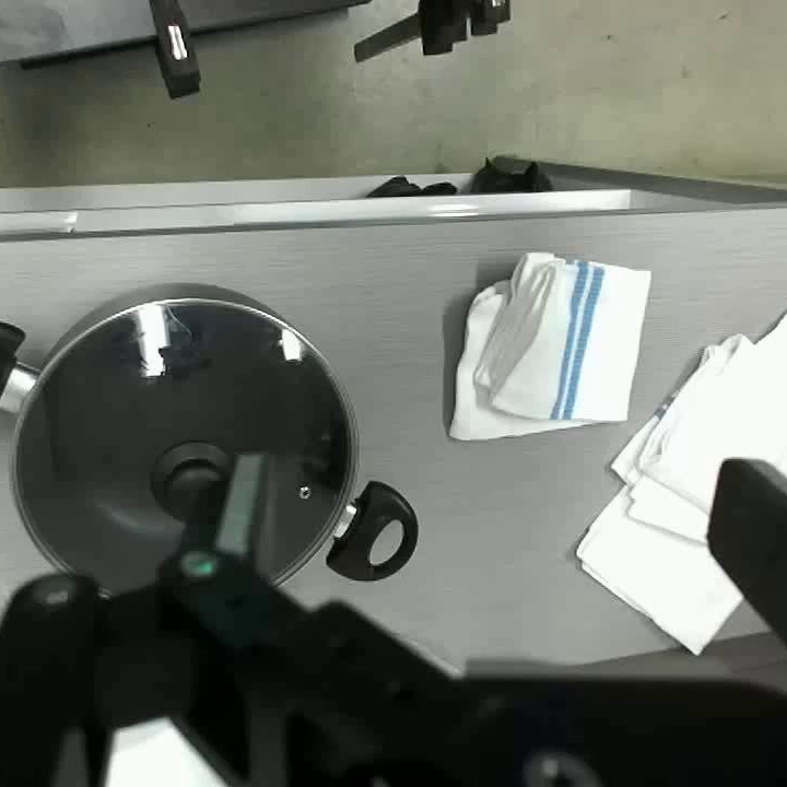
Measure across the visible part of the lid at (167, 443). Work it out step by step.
Real size ≈ 24.0 cm
Edges: (15, 455), (351, 430)
Apparent size = √((351 − 15)² + (455 − 430)²) = 337 px
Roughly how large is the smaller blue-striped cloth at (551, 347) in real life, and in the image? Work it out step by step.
Real size ≈ 16.2 cm
Edges: (538, 431), (566, 260)
Apparent size = √((566 − 538)² + (431 − 260)²) = 173 px
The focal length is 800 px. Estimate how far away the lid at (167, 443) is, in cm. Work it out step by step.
Distance = focal length × real size ÷ apparent size = 800 × 24.0 ÷ 337 = 57.0 cm
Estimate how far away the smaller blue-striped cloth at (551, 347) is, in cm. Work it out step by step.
Distance = focal length × real size ÷ apparent size = 800 × 16.2 ÷ 173 = 74.9 cm
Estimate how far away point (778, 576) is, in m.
0.138
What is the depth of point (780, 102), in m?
1.755
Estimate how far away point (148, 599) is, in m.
0.116
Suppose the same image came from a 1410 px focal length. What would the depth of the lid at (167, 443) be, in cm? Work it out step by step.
Distance = focal length × real size ÷ apparent size = 1410 × 24.0 ÷ 337 = 100.4 cm
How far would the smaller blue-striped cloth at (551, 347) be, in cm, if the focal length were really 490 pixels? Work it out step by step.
Distance = focal length × real size ÷ apparent size = 490 × 16.2 ÷ 173 = 45.9 cm
